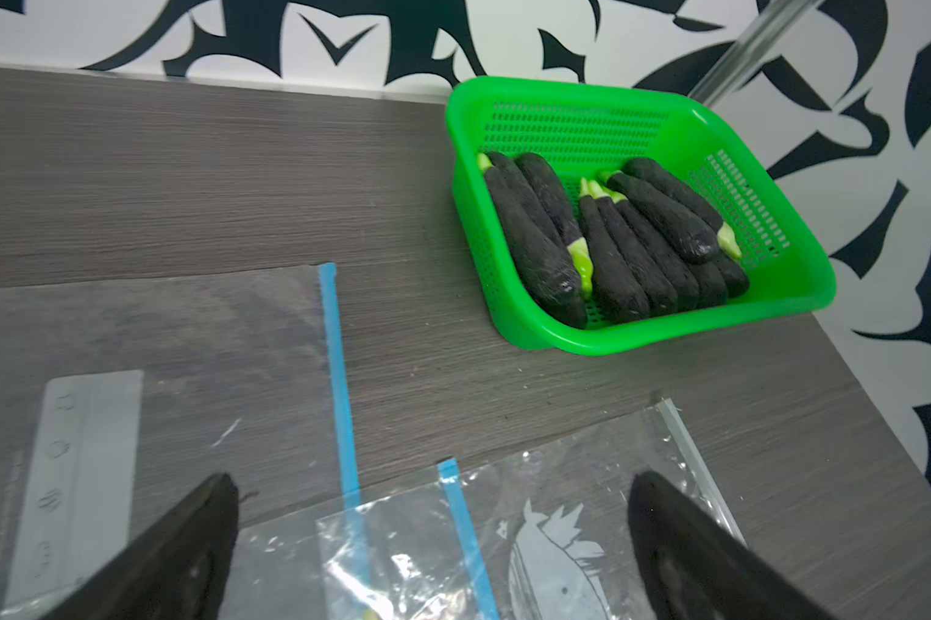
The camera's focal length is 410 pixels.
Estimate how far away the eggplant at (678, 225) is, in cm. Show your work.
True size ≈ 12.2 cm
Edges: (628, 175), (712, 259)
Size in pixels = √((712 - 628)² + (259 - 175)²) = 119 px
Distance = focal length · true size / size in pixels = 410 · 12.2 / 119 = 42.0 cm
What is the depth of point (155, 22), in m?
0.397
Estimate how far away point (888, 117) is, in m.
0.490
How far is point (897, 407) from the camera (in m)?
0.493
